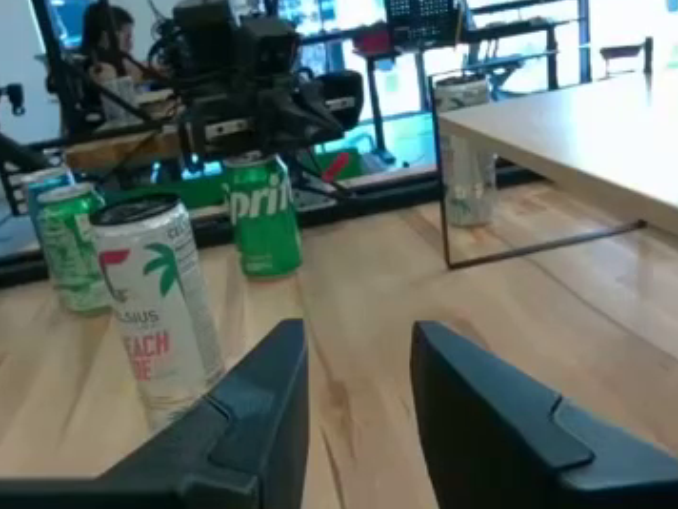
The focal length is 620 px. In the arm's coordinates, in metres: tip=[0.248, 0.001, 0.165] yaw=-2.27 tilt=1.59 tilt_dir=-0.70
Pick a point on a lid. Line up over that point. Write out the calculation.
Lid: pixel (134, 210)
Spot straight below the gripper: below the picture
Gap right in the picture: about -0.118 m
Gap up in the picture: about 0.239 m
Picture right, in the arm's axes = (cos(yaw), sin(yaw)) = (cos(-2.27), sin(-2.27)) = (-0.644, -0.765)
Picture up, in the arm's axes = (-sin(yaw), cos(yaw)) = (0.765, -0.644)
Move = gap right * picture right + gap up * picture up = -0.118 * (-0.644, -0.765) + 0.239 * (0.765, -0.644) = (0.259, -0.064) m
Goal = tip + move = (0.248, 0.001) + (0.259, -0.064) = (0.507, -0.063) m
Distance to move = sqrt(0.259^2 + (-0.064)^2) = 0.267 m
Lined up already (within 0.02 m)? 0.267 >= 0.02, so no
